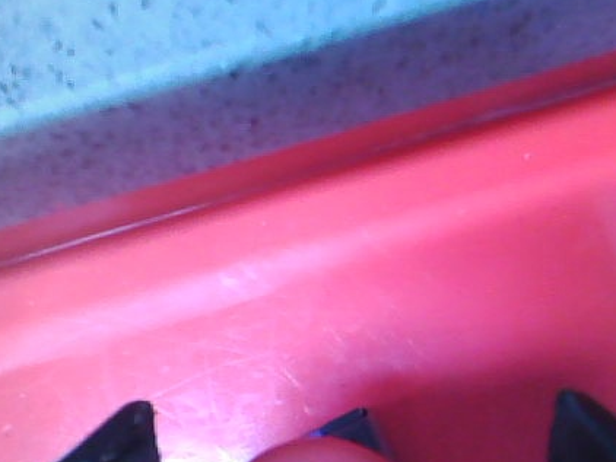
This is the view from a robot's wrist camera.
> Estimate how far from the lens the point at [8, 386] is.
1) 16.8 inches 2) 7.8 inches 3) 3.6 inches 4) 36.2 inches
2
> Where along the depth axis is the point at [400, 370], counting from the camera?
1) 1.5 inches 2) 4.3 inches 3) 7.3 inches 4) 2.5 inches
3
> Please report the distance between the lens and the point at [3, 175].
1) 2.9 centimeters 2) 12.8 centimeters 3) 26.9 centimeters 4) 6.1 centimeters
2
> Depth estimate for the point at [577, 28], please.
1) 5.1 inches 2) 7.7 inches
1
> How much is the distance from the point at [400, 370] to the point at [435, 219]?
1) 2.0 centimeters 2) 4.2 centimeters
2
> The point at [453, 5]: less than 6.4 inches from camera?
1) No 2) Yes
2
